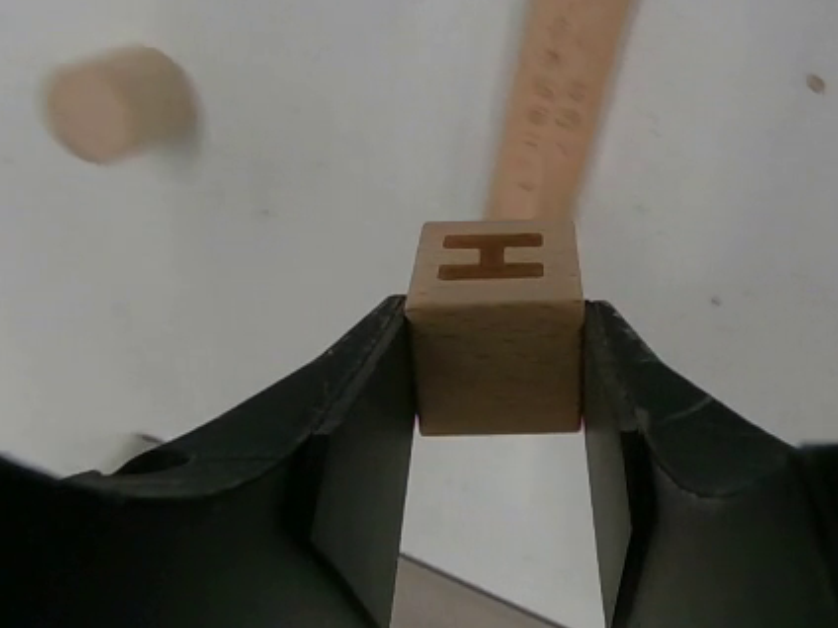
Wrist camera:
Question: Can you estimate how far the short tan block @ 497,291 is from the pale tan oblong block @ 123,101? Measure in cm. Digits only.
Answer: 14.5

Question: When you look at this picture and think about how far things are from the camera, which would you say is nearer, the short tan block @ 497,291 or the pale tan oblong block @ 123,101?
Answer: short tan block

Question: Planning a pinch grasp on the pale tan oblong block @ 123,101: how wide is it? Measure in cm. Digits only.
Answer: 4.1

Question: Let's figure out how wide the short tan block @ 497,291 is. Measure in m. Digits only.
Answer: 0.029

